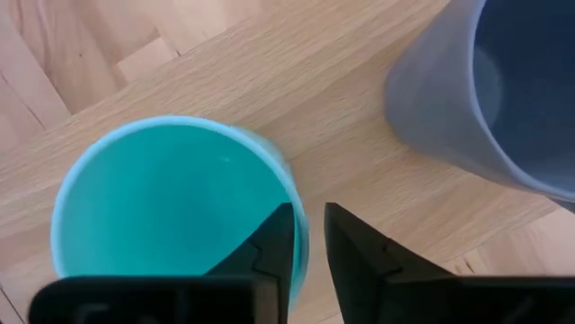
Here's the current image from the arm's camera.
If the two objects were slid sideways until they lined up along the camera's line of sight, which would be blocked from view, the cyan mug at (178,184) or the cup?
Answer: the cyan mug
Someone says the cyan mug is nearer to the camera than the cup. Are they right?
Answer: no
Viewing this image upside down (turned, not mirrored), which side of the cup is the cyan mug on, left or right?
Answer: right
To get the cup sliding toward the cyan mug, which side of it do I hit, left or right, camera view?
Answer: right
